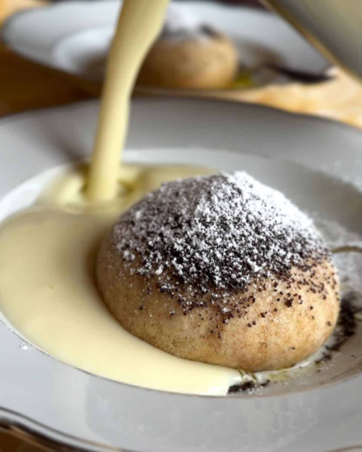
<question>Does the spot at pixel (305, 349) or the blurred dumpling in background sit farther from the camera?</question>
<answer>The blurred dumpling in background.</answer>
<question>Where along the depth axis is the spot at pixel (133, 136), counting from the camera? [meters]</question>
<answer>Around 0.827 m.</answer>
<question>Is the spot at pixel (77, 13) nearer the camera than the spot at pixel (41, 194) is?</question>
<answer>Nope.</answer>
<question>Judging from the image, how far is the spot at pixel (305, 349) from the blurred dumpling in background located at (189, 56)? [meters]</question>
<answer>Around 0.437 m.</answer>
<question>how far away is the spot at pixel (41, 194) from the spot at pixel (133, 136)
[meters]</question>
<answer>Around 0.113 m.</answer>
